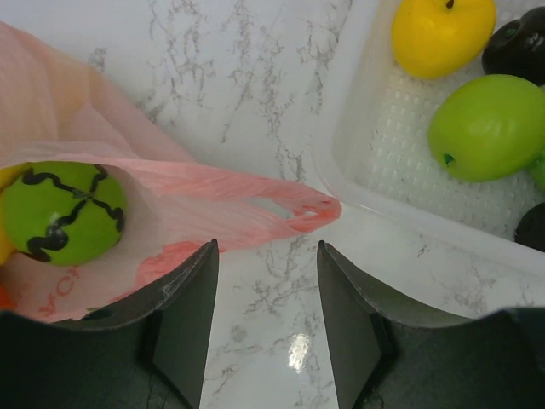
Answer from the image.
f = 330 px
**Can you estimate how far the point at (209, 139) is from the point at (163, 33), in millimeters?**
About 127 mm apart.

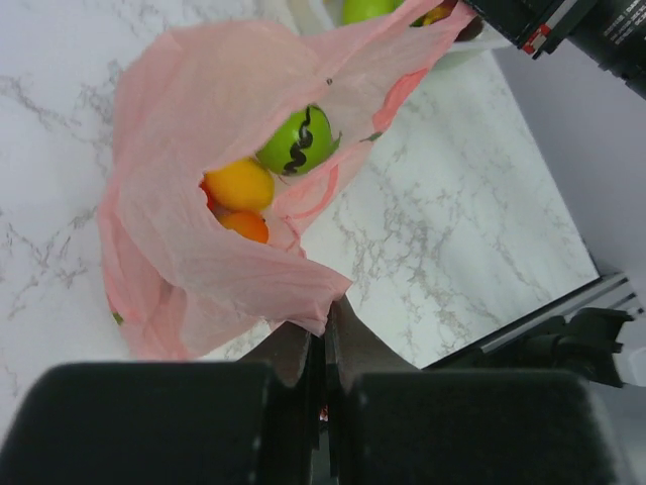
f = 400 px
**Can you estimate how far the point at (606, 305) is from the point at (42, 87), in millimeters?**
About 882 mm apart.

